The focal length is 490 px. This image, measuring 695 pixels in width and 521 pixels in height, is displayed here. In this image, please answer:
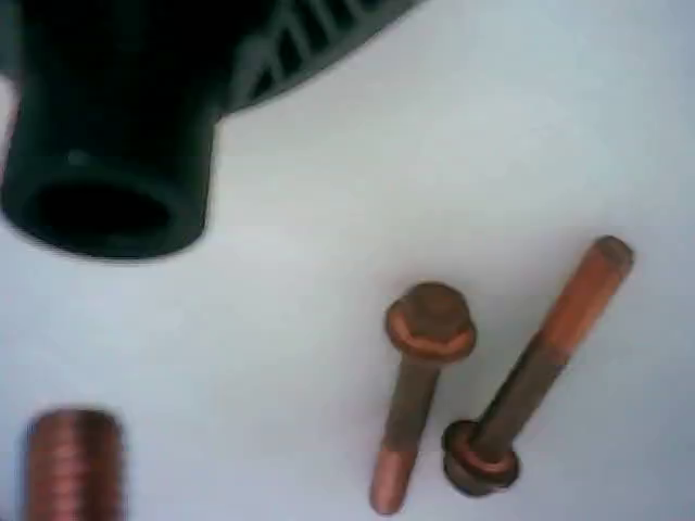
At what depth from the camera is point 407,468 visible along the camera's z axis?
17.8 centimetres

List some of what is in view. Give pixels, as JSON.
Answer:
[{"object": "black sleeve", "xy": [102, 162]}]

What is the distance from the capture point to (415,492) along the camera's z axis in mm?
194
